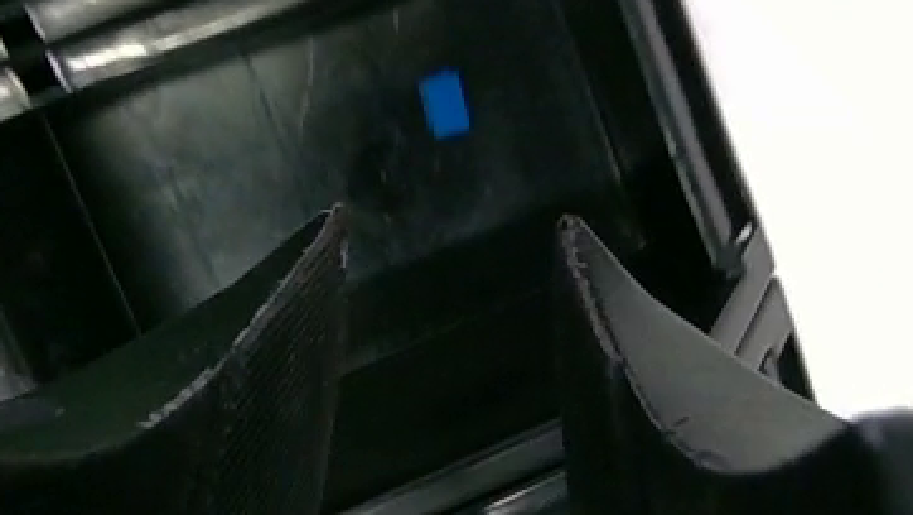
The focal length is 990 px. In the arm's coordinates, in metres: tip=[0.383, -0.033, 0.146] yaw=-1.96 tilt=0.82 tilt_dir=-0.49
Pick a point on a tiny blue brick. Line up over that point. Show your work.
Tiny blue brick: at (442, 87)
Spot straight below the gripper: (418, 141)
Offset right in the picture ≈ 0.006 m
Offset up in the picture ≈ 0.017 m
Picture right, in the arm's axes = (cos(yaw), sin(yaw)) = (cos(-1.96), sin(-1.96)) = (-0.379, -0.925)
Picture up, in the arm's axes = (-sin(yaw), cos(yaw)) = (0.925, -0.379)
Move = offset right × picture right + offset up × picture up = 0.006 × (-0.379, -0.925) + 0.017 × (0.925, -0.379) = (0.013, -0.012) m
New position = tip + move = (0.383, -0.033) + (0.013, -0.012) = (0.396, -0.045) m
Distance to move = √(0.013² + (-0.012)²) = 0.018 m
Lined up before moving (within 0.02 m)? 0.018 < 0.02, so yes
